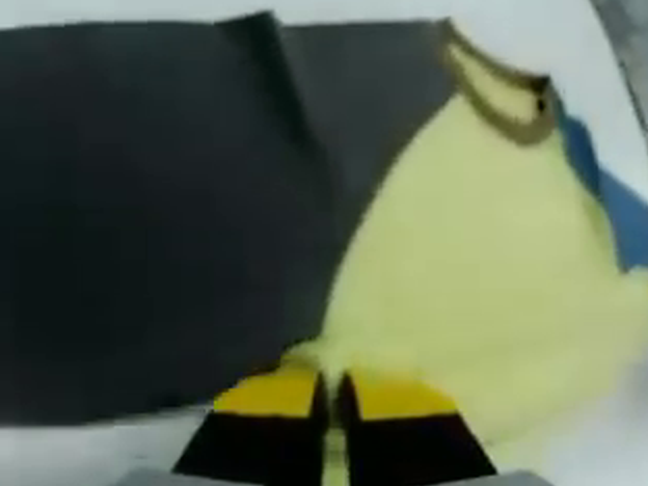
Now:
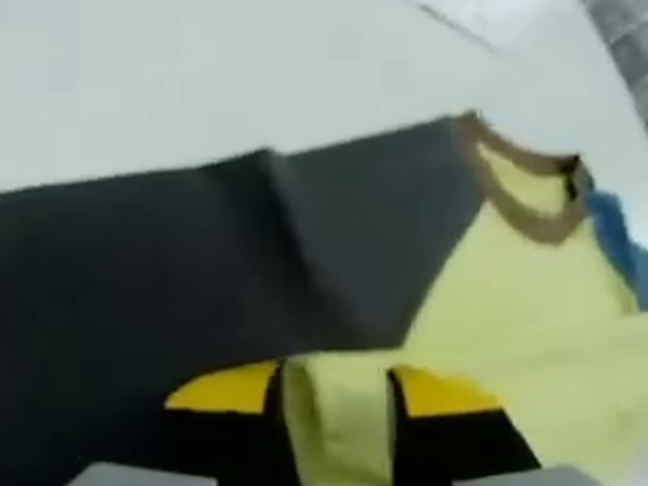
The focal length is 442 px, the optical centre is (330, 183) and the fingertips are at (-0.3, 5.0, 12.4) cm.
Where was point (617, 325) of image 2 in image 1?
[587, 243]
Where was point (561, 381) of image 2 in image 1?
[530, 285]
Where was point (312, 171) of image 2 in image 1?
[306, 42]
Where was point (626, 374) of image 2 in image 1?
[596, 300]
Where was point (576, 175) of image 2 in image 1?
[545, 93]
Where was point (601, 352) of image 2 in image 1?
[570, 266]
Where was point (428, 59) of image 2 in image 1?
out of view
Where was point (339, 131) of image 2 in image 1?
[330, 15]
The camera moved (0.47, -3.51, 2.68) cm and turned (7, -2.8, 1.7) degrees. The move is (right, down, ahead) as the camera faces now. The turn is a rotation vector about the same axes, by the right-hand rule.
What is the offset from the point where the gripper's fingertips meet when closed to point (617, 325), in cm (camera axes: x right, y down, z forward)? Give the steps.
Match in image 1: (587, 243)
Lens distortion: too large to triangulate
Depth ≈ 24.5 cm
Right of the camera ≈ 19.7 cm
Down from the camera ≈ 9.7 cm
From the fingertips = (right, down, depth) − fingertips = (19.7, 9.7, 24.5) − (-0.3, 5.0, 12.4) = (20.0, 4.7, 12.1) cm
Between the fingers? no
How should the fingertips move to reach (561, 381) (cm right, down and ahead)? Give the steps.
Match in image 1: (530, 285)
Lens distortion: too large to triangulate
Depth ≈ 19.7 cm
Right of the camera ≈ 12.5 cm
Down from the camera ≈ 10.7 cm
From the fingertips = (right, down, depth) − fingertips = (12.5, 10.7, 19.7) − (-0.3, 5.0, 12.4) = (12.8, 5.7, 7.3) cm
Between the fingers? no
